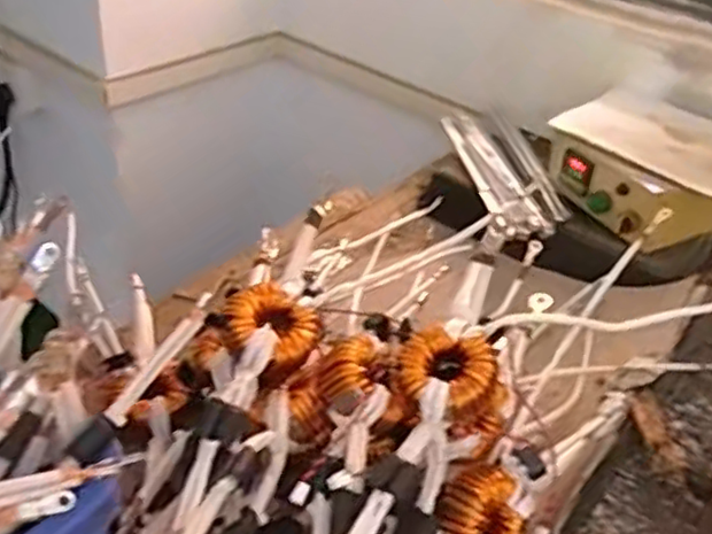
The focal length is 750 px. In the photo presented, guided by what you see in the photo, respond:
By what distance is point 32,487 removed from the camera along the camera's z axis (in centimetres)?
47.0

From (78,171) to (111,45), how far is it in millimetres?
263

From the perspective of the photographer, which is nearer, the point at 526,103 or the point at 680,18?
the point at 680,18

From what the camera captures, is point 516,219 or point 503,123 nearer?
point 516,219

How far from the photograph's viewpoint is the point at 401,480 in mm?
547

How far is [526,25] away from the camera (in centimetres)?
116.4

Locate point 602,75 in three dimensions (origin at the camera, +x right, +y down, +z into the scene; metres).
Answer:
(0.358, -0.279, 1.067)

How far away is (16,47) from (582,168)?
107.6cm

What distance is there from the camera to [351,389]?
0.610m

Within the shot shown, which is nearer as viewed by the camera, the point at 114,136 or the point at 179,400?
the point at 179,400

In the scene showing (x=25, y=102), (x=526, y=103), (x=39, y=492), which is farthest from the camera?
(x=25, y=102)

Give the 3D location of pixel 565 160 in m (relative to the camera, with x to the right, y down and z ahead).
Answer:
(0.275, -0.140, 0.970)

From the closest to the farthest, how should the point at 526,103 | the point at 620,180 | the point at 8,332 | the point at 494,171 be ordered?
the point at 8,332
the point at 620,180
the point at 494,171
the point at 526,103

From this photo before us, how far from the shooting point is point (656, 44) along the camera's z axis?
3.358 feet

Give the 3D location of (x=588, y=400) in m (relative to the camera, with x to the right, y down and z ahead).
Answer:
(0.236, 0.135, 0.758)

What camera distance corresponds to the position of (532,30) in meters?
1.158

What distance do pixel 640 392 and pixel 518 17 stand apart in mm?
682

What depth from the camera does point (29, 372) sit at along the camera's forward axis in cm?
51.6

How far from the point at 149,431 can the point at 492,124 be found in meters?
0.728

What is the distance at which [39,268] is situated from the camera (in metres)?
0.544

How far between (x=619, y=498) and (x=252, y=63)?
1056 mm

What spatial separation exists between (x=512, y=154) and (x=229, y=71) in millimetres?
573

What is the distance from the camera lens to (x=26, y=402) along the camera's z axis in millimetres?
510
